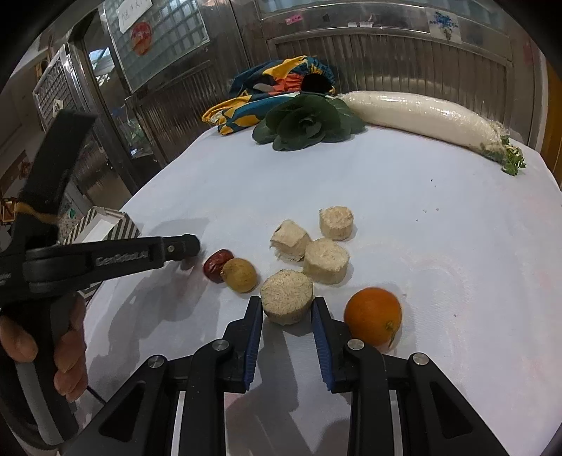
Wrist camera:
- deeper of the yellow-brown fruit at column 239, row 274 and the pale round cut chunk at column 287, row 295: the yellow-brown fruit
- camera depth of the orange at column 372, row 315: 9.7 centimeters
- breadth of the pale round cut chunk at column 287, row 295: 2.9 centimeters
- distance from the pale round cut chunk at column 287, row 295 to the yellow-brown fruit at column 239, row 274: 4.3 centimeters
